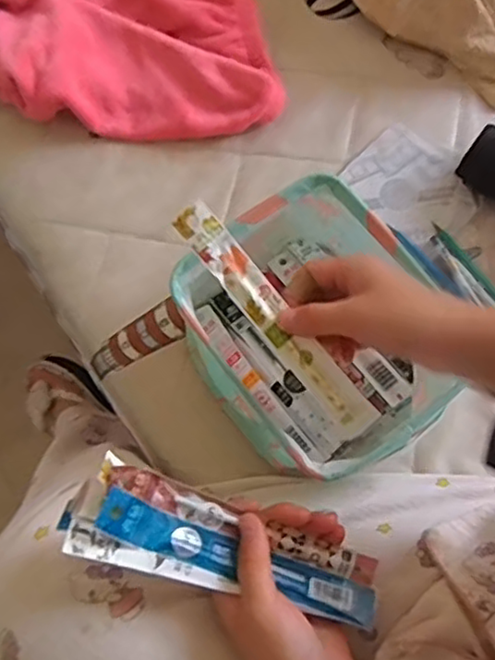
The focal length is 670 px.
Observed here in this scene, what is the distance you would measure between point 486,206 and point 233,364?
28.0 cm

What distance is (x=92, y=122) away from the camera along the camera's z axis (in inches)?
26.89

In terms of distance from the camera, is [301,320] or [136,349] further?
[136,349]

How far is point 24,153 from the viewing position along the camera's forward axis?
2.283ft

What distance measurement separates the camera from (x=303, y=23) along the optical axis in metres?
0.74

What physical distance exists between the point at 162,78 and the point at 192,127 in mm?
61

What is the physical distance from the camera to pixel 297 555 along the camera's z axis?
0.40m

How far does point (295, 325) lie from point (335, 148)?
325 millimetres

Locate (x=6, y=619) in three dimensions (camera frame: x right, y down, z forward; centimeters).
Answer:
(-13.5, 16.3, 38.7)

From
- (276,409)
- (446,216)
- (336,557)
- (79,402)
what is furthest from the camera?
(79,402)

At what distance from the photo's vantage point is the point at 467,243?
0.62 meters

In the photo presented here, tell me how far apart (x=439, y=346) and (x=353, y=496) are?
0.604 feet

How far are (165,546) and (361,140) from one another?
0.47 metres

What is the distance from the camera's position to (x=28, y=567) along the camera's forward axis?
40.8 cm

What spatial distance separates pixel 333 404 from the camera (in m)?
0.42

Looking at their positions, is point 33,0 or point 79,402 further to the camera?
point 79,402

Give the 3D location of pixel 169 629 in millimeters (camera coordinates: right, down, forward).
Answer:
(-44, 172, 389)

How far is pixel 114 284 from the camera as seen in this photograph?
63.3cm

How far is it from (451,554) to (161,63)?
53.8 centimetres

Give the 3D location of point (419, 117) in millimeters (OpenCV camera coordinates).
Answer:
(176, -217, 676)

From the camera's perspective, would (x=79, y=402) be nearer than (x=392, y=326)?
No

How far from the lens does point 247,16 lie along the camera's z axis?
694 millimetres

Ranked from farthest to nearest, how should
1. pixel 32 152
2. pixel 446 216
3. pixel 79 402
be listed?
pixel 79 402, pixel 32 152, pixel 446 216
